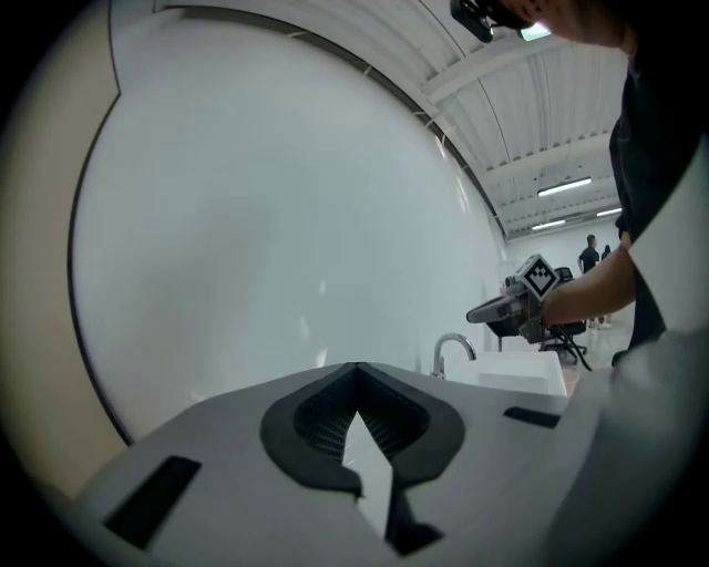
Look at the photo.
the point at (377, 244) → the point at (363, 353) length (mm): 399
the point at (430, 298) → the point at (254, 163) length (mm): 897
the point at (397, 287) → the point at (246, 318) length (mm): 526
